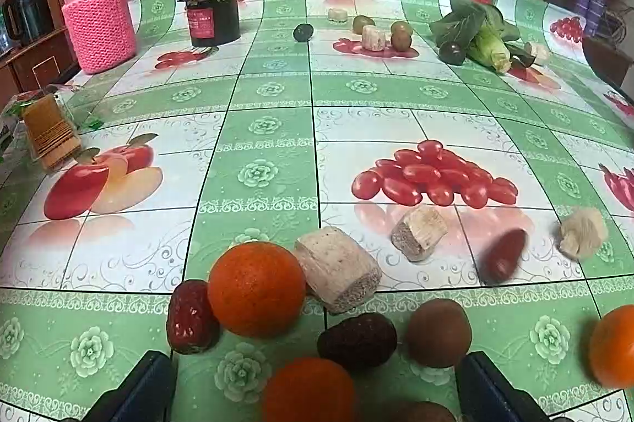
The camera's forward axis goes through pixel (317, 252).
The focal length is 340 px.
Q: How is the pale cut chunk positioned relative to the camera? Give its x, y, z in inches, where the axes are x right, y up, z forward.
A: (0.3, -0.2, 4.4)
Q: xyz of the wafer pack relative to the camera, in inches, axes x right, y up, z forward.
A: (-8.2, 3.8, 7.4)
